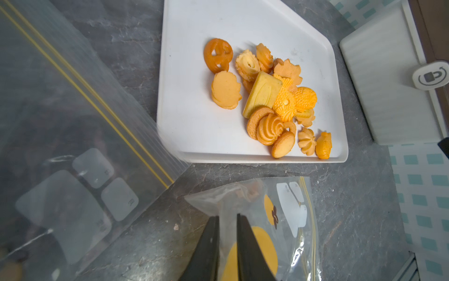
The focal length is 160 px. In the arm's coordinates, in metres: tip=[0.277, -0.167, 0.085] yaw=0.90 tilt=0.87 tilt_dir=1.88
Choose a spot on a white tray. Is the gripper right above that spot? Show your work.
White tray: at (206, 130)
Where the gripper would land: (186, 206)
Gap right in the image ~ 0.018 m
Gap up in the image ~ 0.073 m
Image right, in the arm's axes = (cos(yaw), sin(yaw)) = (cos(0.90), sin(0.90)) = (0.622, 0.783)
Image up, in the arm's axes = (-sin(yaw), cos(yaw)) = (-0.783, 0.622)
Move = gap right * image right + gap up * image up = 0.018 * (0.622, 0.783) + 0.073 * (-0.783, 0.622) = (-0.046, 0.059) m
New position = tip + move = (0.277, -0.167) + (-0.046, 0.059) = (0.231, -0.108) m
Distance to move = sqrt((-0.046)**2 + 0.059**2) = 0.075 m
Lined up (within 0.02 m)? 0.075 >= 0.02, so no
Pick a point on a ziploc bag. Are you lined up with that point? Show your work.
Ziploc bag: at (273, 201)
Where the gripper would land: (186, 206)
Gap right in the image ~ 0.118 m
Gap up in the image ~ -0.005 m, after correcting for the viewing angle (in raw pixels, the point is above the landing spot)
Image right, in the arm's axes = (cos(yaw), sin(yaw)) = (cos(0.90), sin(0.90)) = (0.622, 0.783)
Image up, in the arm's axes = (-sin(yaw), cos(yaw)) = (-0.783, 0.622)
Move = gap right * image right + gap up * image up = 0.118 * (0.622, 0.783) + (-0.005) * (-0.783, 0.622) = (0.077, 0.089) m
New position = tip + move = (0.277, -0.167) + (0.077, 0.089) = (0.354, -0.078) m
Distance to move = sqrt(0.077**2 + 0.089**2) = 0.118 m
Lined up (within 0.02 m)? 0.118 >= 0.02, so no
